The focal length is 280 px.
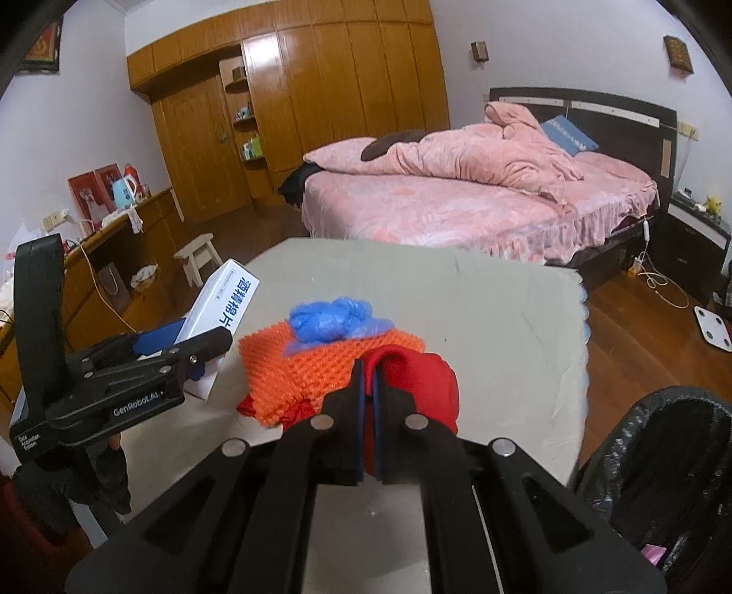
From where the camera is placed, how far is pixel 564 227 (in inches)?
29.00

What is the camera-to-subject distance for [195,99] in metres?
2.288

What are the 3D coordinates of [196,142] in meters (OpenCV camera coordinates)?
(-2.136, -1.965, 2.604)

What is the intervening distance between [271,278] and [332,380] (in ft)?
0.993

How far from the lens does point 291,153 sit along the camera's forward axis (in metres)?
2.679

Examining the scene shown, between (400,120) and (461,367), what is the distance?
3391mm

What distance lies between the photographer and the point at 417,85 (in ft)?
8.590

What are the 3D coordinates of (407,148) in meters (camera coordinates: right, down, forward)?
(0.178, -0.666, 1.096)

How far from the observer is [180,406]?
0.861ft

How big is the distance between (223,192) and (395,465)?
3810 mm

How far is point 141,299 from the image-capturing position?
1.105 metres

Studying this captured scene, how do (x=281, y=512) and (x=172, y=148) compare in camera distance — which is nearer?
(x=281, y=512)

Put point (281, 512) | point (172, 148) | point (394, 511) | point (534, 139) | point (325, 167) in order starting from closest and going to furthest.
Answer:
point (281, 512) → point (394, 511) → point (534, 139) → point (325, 167) → point (172, 148)

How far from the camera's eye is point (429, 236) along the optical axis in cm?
63.2

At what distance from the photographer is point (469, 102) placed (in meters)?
2.486

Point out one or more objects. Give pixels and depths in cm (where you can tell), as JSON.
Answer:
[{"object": "crumpled blue plastic wad", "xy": [332, 318], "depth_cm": 27.3}, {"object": "orange knitted cloth", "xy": [298, 366], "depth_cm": 22.5}, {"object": "table", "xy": [503, 329], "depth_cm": 28.8}, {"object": "black bag", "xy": [659, 448]}, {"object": "red glove", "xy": [421, 384], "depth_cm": 12.9}]

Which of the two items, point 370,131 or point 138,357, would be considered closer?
point 138,357

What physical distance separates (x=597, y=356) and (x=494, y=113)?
51.33 inches
